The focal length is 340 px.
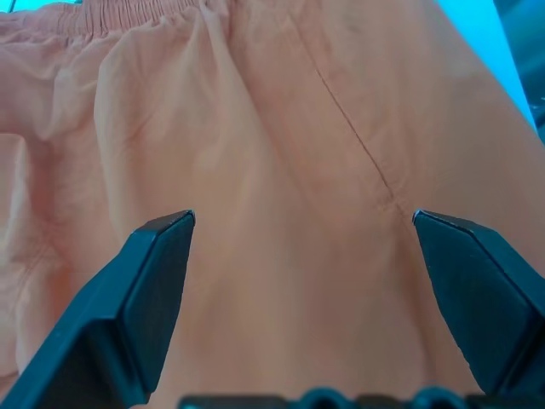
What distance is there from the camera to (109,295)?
0.204 ft

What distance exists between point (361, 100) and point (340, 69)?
23 mm

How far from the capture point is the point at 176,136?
0.590 ft

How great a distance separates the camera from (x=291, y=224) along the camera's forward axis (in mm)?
145

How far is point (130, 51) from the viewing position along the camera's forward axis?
0.645ft

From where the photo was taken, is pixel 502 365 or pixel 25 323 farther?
pixel 25 323

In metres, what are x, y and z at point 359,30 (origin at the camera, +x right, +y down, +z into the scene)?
(0.046, -0.094, 0.176)

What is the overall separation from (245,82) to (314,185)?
7.4 cm

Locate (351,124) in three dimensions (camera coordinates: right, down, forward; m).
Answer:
(0.038, -0.039, 0.160)

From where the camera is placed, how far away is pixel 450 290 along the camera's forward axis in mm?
86

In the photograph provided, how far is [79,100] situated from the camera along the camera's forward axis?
200 millimetres

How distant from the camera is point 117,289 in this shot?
63 millimetres

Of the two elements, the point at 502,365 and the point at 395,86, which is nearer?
the point at 502,365

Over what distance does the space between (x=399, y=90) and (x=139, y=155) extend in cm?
13.6

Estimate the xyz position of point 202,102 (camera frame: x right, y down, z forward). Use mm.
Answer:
(-38, -57, 183)

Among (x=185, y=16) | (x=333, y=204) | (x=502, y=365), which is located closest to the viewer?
(x=502, y=365)

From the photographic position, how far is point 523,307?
0.200ft

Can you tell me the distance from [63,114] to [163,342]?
0.181 meters

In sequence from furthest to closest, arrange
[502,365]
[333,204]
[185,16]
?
[185,16], [333,204], [502,365]

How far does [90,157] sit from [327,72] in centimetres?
14.2

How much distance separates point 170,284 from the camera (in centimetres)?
8.2

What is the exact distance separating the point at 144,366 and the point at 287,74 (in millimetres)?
157
